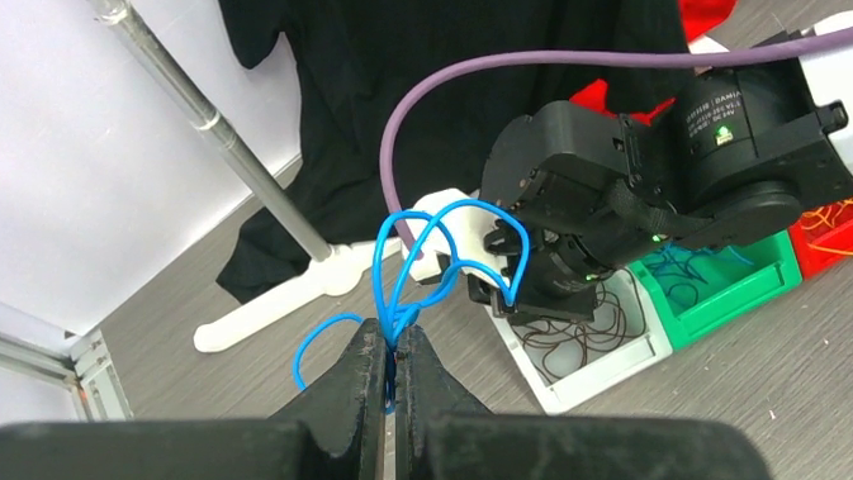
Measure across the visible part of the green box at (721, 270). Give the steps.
Real size ≈ 12.1 cm
Endpoints: (655, 307), (788, 234)
Apparent size = √((788 − 655)² + (307 − 234)²) = 152 px
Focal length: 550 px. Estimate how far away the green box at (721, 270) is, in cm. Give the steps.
Distance = focal length × real size / apparent size = 550 × 12.1 / 152 = 43.8 cm
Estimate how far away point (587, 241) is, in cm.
32.4
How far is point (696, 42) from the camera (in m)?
0.600
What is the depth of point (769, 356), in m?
0.463
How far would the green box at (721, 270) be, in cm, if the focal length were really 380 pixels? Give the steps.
Distance = focal length × real size / apparent size = 380 × 12.1 / 152 = 30.2 cm
